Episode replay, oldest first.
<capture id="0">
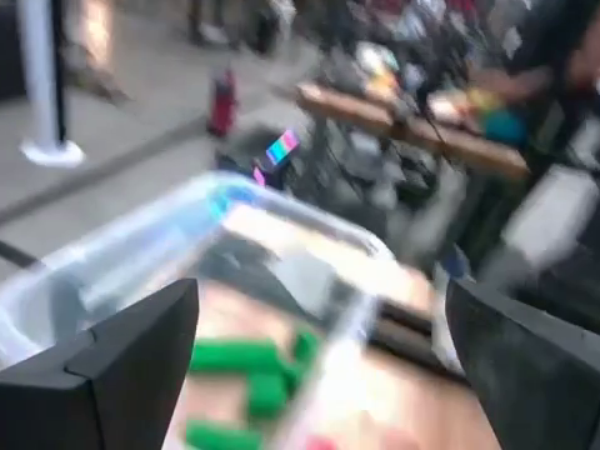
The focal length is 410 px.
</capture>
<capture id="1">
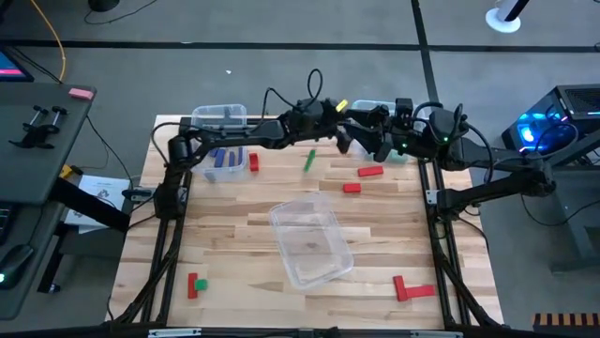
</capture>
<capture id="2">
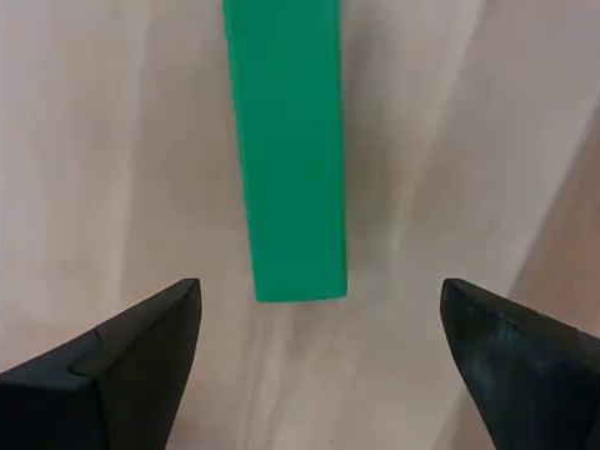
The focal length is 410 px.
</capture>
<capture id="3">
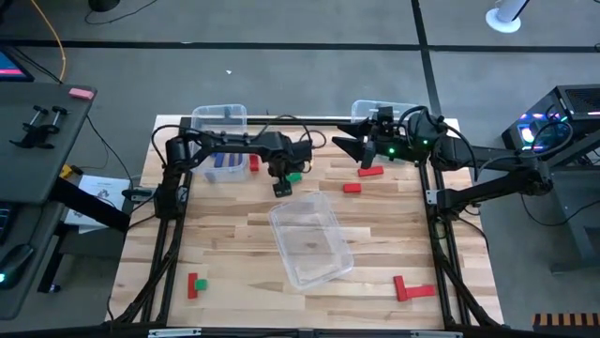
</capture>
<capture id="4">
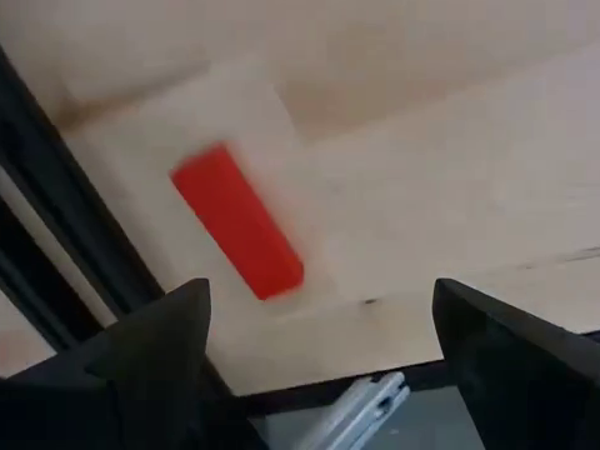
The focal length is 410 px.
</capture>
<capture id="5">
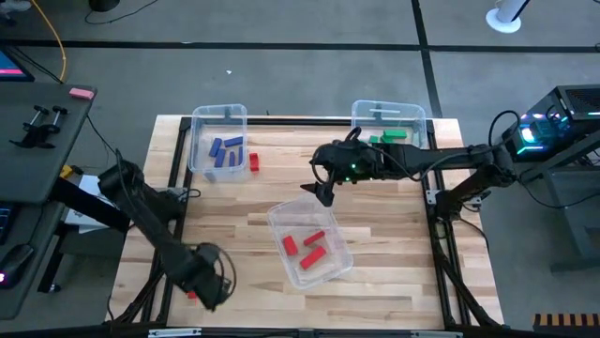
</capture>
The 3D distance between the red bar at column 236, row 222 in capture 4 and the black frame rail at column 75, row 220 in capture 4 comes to 0.3 ft.
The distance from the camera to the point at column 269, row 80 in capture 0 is 14.8 ft.
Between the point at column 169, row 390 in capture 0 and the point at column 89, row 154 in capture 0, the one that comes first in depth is the point at column 169, row 390 in capture 0.
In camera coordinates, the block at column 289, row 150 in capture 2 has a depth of 0.3 ft.
